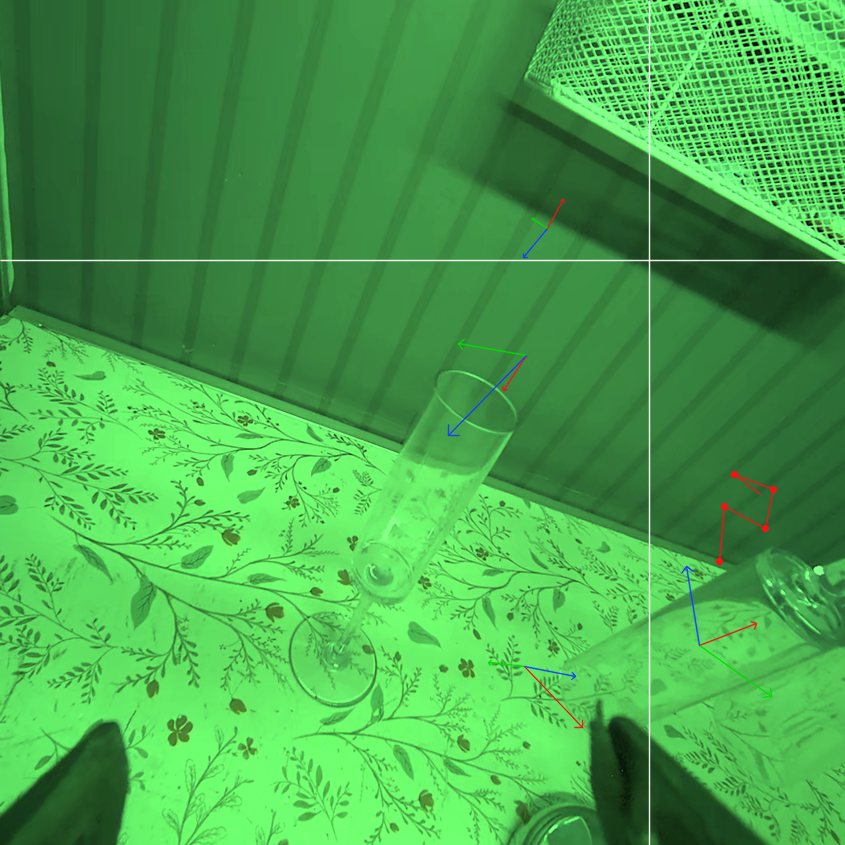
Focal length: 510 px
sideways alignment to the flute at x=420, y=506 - Right 3.4 cm
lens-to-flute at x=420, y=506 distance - 27.4 cm
